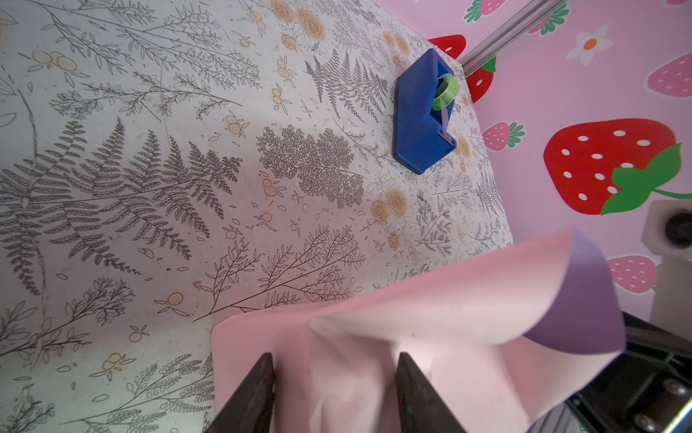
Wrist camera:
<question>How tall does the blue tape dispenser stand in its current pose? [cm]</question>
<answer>Approximately 7.5 cm.</answer>
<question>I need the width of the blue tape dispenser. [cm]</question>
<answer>Approximately 7.8 cm.</answer>
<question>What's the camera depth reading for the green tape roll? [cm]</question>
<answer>Approximately 33.4 cm.</answer>
